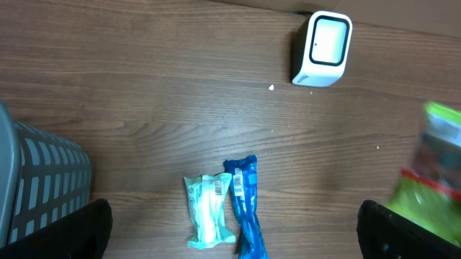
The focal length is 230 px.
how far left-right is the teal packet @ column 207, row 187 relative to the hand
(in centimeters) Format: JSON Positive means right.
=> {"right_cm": -4.2}
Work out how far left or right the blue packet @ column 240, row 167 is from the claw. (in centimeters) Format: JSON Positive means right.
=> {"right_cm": 1.7}
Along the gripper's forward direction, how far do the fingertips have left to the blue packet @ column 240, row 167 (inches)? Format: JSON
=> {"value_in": 11.0}
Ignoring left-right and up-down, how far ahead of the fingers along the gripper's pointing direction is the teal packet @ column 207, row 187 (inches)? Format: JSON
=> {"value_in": 9.6}
